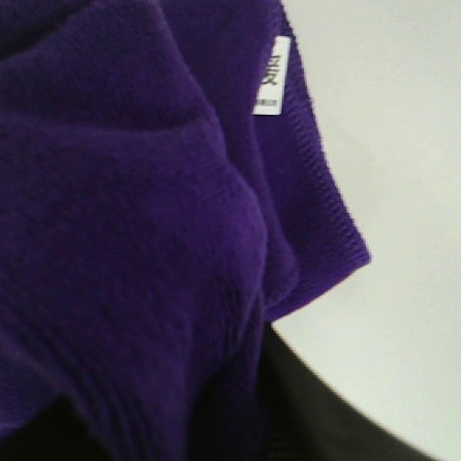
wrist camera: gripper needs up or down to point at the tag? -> Up
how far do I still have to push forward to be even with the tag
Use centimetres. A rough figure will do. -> Approximately 8 cm
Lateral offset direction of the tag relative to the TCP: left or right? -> Right
